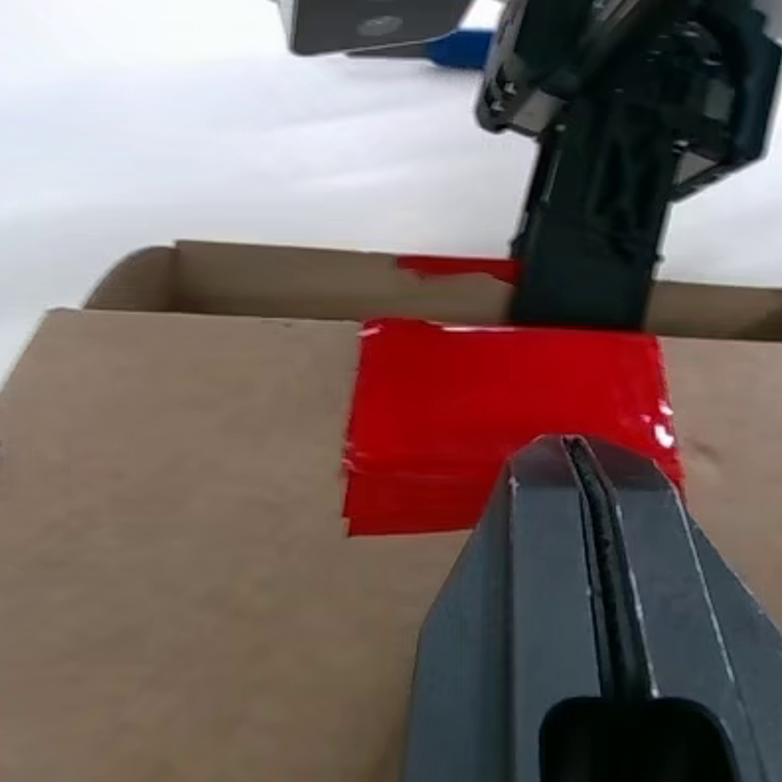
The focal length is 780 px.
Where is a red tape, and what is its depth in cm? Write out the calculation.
Pixel: (449, 401)
Endpoints: (348, 427), (672, 427)
Apparent span = 672 - 348 = 324 px
True span ~ 4.6 cm
Depth = focal length * true span / apparent span = 780 * 4.6 / 324 = 11.1 cm
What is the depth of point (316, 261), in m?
0.132
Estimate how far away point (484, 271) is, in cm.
13.7
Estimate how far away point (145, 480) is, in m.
0.100
